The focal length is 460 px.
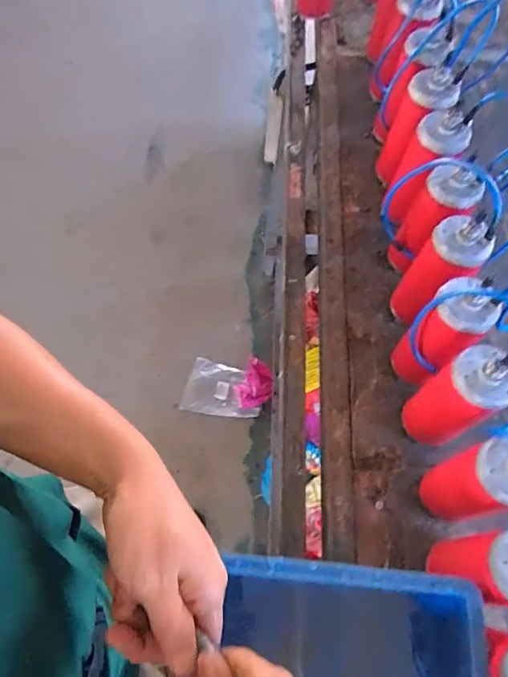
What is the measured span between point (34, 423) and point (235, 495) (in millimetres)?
1146

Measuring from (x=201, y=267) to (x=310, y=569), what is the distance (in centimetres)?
146.1

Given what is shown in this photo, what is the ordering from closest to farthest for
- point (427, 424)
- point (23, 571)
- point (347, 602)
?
point (23, 571) < point (427, 424) < point (347, 602)

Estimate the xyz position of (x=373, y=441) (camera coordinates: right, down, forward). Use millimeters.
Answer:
(170, 149, 653)

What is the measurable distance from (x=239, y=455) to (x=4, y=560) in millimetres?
1180

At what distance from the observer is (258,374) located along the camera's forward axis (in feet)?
4.69

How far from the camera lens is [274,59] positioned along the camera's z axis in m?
2.13

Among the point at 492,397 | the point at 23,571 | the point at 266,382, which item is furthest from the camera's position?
the point at 266,382

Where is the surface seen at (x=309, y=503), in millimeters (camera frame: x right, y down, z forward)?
(140, 421, 1133)

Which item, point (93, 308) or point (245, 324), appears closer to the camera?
point (245, 324)

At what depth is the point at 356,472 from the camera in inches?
24.99

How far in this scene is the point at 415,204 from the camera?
0.72 meters

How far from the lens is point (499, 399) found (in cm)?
51.6

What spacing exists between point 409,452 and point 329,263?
1.077 feet

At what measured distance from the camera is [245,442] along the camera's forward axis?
142.9cm

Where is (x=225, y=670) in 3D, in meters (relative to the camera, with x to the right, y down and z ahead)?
(-0.017, 0.197, 0.251)

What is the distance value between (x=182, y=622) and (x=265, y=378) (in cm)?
115.4

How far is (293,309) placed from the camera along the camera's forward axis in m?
0.73

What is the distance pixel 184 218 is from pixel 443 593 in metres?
1.57

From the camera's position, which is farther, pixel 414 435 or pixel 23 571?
pixel 414 435

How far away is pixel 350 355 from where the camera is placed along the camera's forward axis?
0.72 metres

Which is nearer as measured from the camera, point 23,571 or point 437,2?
point 23,571

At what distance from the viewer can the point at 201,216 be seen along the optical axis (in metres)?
1.77
